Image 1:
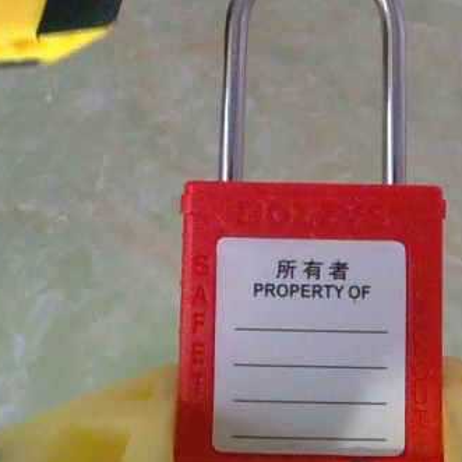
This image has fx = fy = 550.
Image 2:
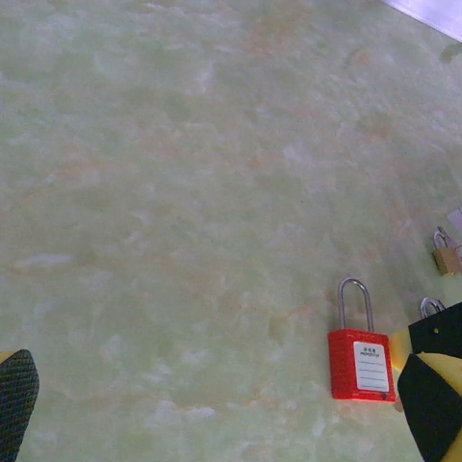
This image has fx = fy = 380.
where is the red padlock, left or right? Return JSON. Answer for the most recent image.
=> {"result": "right"}
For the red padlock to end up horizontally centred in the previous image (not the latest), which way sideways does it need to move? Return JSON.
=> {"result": "left"}
